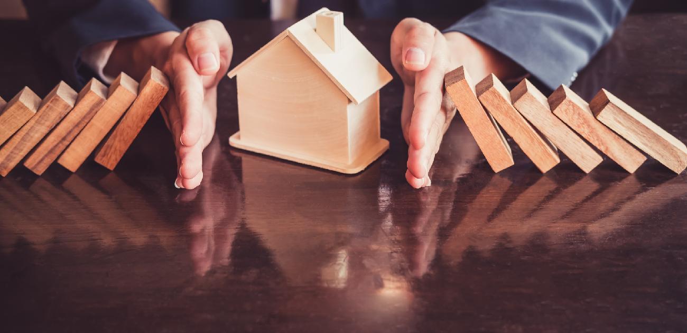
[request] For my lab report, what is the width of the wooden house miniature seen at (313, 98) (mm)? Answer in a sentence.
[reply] Measured across, the wooden house miniature seen at (313, 98) comes to 105mm.
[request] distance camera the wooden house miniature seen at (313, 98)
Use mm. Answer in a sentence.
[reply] From the viewpoint of this photo, the wooden house miniature seen at (313, 98) is 633mm away.
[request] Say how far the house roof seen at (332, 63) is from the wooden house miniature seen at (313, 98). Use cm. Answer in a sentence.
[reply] Measured point to point, the house roof seen at (332, 63) and the wooden house miniature seen at (313, 98) are 2.9cm apart.
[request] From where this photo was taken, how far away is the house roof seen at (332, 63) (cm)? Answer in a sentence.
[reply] The camera sees the house roof seen at (332, 63) at a depth of 61.9cm.
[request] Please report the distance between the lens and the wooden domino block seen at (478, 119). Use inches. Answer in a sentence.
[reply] Looking through the camera, the wooden domino block seen at (478, 119) is about 24.7in away.
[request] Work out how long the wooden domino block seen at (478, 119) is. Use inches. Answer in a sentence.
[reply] At full length, the wooden domino block seen at (478, 119) measures close to 2.9in.
